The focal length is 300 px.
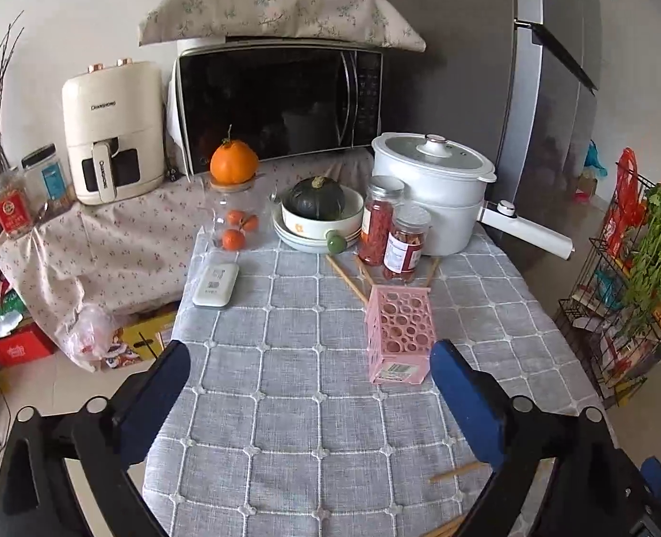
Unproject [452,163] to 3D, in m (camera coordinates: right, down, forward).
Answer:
(0.203, -0.170, 0.435)

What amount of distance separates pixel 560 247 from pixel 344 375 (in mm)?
431

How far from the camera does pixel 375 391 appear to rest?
0.32m

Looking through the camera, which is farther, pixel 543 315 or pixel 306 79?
pixel 306 79

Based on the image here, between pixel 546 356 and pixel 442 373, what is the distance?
38.2 centimetres

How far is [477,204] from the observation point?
44.9 centimetres

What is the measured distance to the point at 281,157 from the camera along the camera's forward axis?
57.7 cm

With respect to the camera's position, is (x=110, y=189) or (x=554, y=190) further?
(x=554, y=190)

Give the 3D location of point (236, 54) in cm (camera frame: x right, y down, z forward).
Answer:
(-15.8, -37.3, 39.4)

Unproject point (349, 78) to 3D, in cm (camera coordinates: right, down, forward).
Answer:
(4.5, -39.6, 52.4)

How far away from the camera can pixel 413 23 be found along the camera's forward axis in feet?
1.86

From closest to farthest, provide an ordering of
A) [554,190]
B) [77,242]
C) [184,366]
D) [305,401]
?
[184,366] < [305,401] < [77,242] < [554,190]

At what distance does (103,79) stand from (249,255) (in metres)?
0.45

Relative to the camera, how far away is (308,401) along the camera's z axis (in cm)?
30.2

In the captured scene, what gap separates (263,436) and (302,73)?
1.941 feet

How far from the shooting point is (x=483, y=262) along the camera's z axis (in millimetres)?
505

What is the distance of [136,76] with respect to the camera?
0.37 m

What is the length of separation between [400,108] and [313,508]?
0.90m

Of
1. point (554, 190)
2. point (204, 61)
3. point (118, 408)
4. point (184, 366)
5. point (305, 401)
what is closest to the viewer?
point (118, 408)

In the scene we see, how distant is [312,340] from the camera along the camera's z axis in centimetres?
36.9

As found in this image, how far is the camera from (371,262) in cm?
48.5

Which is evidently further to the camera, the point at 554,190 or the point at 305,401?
the point at 554,190

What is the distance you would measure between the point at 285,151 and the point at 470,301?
453 mm
